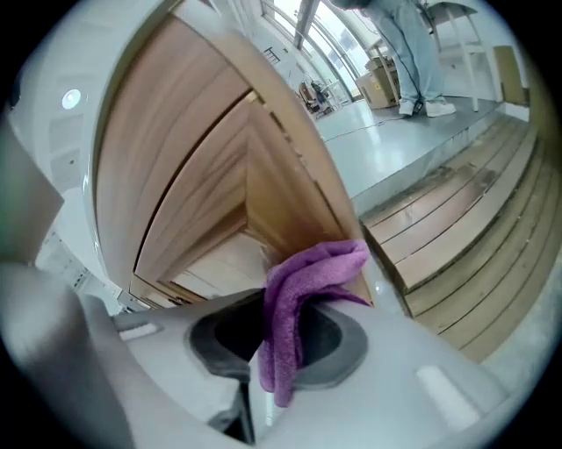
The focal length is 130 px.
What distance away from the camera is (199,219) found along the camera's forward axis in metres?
0.102

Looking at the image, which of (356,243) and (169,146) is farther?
(356,243)

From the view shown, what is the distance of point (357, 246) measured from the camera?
0.089 meters

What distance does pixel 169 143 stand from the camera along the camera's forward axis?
6.1 centimetres

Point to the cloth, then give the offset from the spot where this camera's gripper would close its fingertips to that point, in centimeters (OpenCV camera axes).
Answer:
[294,298], offset (1.6, -0.5, -2.9)

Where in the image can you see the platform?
(457,236)

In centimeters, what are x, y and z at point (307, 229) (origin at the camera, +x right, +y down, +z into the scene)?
(2.1, 0.4, 10.4)

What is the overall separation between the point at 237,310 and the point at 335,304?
0.191 ft

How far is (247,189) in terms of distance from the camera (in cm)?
8.9

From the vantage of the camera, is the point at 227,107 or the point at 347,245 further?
the point at 347,245

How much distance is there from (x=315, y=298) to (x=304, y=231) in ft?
0.167

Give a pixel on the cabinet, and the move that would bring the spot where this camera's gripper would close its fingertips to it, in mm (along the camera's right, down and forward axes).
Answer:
(219,176), offset (-34, -85, -25)

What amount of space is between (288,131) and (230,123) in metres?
0.033

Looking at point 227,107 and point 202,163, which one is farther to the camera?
point 202,163

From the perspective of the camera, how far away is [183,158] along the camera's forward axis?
0.226 ft

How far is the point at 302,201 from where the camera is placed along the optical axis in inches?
3.67

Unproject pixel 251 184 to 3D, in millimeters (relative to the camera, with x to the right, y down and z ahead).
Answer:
(-20, -27, 86)

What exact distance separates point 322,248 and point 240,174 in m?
0.076

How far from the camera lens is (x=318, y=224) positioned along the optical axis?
0.334 feet

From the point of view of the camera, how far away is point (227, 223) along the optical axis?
0.340ft
